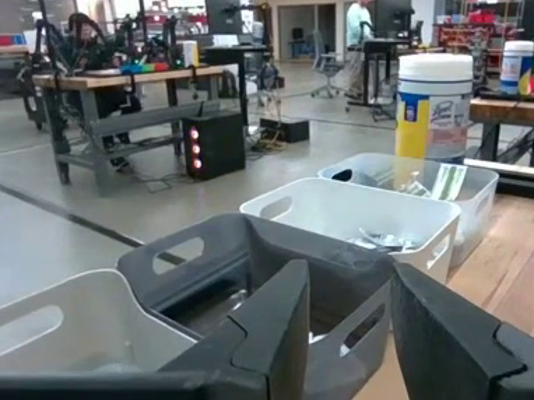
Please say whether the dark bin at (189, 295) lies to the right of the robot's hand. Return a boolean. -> false
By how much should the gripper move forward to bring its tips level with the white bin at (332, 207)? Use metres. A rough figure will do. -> The white bin at (332, 207) is 0.42 m ahead.
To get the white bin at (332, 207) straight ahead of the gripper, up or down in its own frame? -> The gripper should go down.
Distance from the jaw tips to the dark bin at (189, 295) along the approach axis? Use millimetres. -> The dark bin at (189, 295) is 273 mm ahead.
